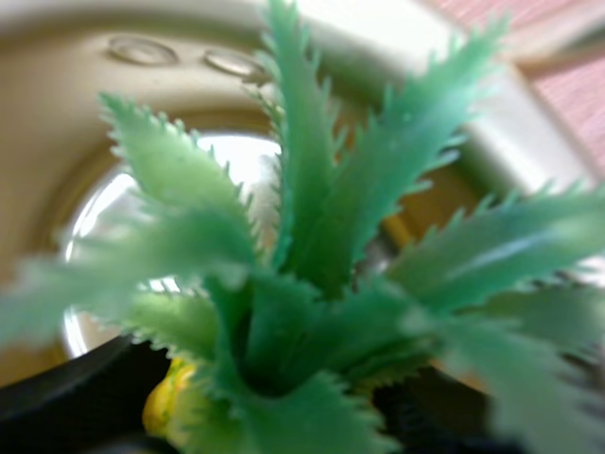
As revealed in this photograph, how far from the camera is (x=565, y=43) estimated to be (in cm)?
10.6

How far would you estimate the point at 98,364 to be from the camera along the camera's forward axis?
0.081 metres

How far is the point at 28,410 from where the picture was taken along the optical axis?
0.205 ft

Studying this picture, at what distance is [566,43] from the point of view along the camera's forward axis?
0.106m

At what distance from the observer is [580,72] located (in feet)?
0.353

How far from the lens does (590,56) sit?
0.349 ft

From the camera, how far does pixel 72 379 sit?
0.074 m

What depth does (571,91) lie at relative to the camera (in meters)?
0.109
